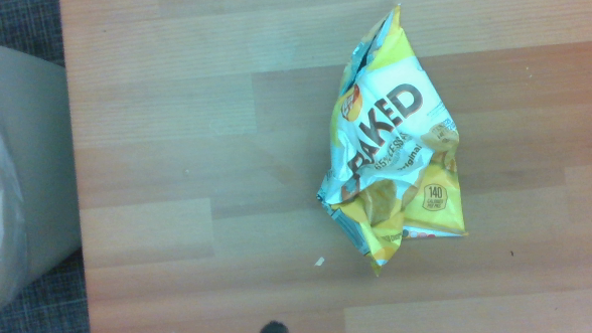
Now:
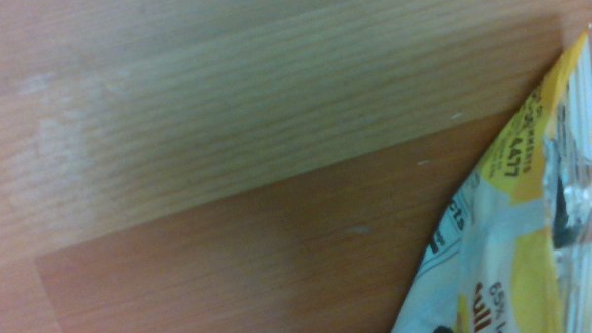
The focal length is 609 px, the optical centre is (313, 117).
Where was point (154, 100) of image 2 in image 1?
[300, 32]
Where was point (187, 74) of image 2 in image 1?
[313, 25]
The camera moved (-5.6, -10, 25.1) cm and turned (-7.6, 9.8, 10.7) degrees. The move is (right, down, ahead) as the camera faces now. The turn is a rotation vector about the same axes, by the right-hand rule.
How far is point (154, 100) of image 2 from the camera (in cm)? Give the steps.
Same point in image 1: (300, 32)
Lens distortion: small
With the camera's turn undone = (300, 32) rotated by (7.6, -9.8, -10.7) degrees = (169, -41)
Disparity in y = -41 − 100 = -141 px
Pixels from centre = -41 − 117 = -158 px
Depth = (focal length × move down − pixels from centre × move ahead) / disparity = (609 × (-10) − (-158) × 25.1) / (-141) = (-6090 − (-3965.8)) / (-141) = -2124.2 / (-141) = 15.1 cm
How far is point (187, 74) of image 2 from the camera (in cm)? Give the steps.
Same point in image 1: (313, 25)
Lens distortion: small
With the camera's turn undone = (313, 25) rotated by (7.6, -9.8, -10.7) degrees = (181, -50)
Disparity in y = -50 − 74 = -124 px
Pixels from centre = -50 − 117 = -167 px
Depth = (focal length × move down − pixels from centre × move ahead) / disparity = (609 × (-10) − (-167) × 25.1) / (-124) = (-6090 − (-4191.7)) / (-124) = -1898.3 / (-124) = 15.3 cm
